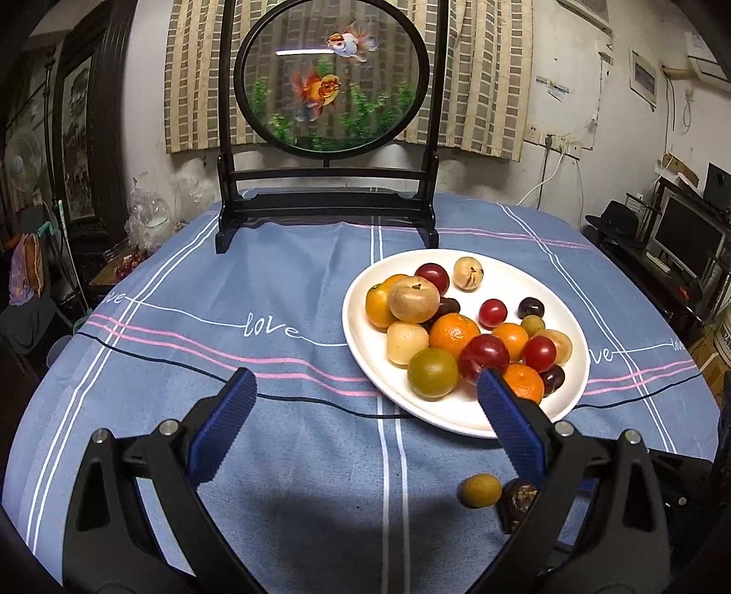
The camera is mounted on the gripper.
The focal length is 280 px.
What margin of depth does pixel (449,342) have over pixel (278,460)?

approximately 0.056m

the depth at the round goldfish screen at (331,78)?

approximately 0.334m

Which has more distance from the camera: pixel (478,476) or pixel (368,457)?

pixel (368,457)

